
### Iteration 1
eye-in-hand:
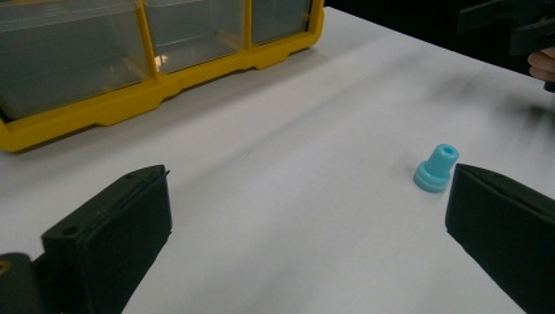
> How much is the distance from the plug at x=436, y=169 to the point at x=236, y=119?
18.5 cm.

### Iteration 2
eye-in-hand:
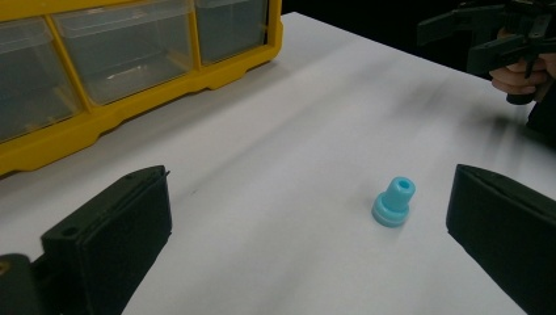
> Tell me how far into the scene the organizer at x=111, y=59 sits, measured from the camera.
24.7 cm.
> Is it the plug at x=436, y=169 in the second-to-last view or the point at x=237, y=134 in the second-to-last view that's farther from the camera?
The point at x=237, y=134 in the second-to-last view.

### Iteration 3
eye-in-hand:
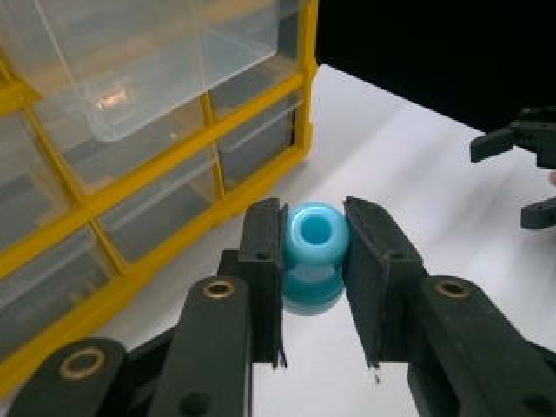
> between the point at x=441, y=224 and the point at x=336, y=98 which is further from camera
The point at x=336, y=98.
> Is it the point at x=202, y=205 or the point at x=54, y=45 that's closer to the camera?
The point at x=54, y=45.
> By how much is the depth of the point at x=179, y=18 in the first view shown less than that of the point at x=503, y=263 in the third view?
10.9 cm.
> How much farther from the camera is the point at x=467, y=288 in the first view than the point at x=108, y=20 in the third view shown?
4.2 cm.
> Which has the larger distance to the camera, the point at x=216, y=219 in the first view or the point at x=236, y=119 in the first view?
The point at x=236, y=119 in the first view.
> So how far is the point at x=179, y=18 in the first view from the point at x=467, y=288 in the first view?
31.6 cm.
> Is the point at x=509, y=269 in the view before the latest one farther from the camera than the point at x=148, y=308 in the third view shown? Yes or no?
No.
